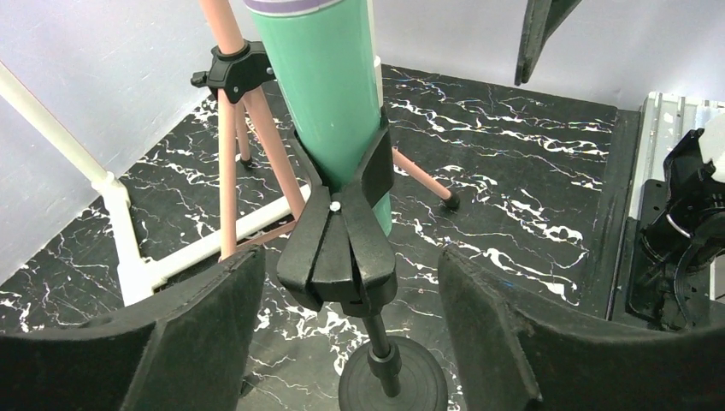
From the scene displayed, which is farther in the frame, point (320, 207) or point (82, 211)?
point (82, 211)

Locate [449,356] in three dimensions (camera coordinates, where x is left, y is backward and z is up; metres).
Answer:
(-0.099, -0.391, -0.156)

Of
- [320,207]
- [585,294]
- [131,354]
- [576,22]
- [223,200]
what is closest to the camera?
[131,354]

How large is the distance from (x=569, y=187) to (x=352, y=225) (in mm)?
476

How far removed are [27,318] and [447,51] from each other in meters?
0.766

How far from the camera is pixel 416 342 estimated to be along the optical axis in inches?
15.87

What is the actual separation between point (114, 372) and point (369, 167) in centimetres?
10.2

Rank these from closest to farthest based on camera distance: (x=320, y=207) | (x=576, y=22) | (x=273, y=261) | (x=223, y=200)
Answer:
(x=320, y=207), (x=223, y=200), (x=273, y=261), (x=576, y=22)

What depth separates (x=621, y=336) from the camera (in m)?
0.058

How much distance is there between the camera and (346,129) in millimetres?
131

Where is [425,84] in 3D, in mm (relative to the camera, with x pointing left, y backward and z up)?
(-127, -672, 227)

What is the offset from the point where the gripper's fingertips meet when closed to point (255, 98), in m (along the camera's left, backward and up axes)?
(0.081, -0.156, 0.110)

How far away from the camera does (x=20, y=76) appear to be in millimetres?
482

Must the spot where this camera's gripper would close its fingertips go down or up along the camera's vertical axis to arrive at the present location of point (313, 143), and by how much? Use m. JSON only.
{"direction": "up", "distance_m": 0.042}

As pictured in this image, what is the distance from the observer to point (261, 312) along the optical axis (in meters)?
0.447

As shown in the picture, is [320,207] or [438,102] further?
[438,102]

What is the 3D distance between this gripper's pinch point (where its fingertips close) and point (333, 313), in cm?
30.5

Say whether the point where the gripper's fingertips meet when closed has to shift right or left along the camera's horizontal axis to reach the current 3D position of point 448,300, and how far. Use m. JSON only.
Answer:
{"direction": "right", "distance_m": 0.035}

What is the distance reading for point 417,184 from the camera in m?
0.535

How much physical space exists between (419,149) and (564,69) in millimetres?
286

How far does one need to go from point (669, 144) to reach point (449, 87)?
0.336m

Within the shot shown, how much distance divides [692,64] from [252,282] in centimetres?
69.5

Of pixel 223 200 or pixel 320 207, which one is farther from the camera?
pixel 223 200

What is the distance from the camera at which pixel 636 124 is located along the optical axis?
56.2cm

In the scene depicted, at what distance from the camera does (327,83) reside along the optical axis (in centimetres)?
11.5

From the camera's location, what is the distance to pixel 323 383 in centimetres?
39.1

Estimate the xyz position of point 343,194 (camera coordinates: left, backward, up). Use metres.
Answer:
(0.005, -0.133, 0.005)
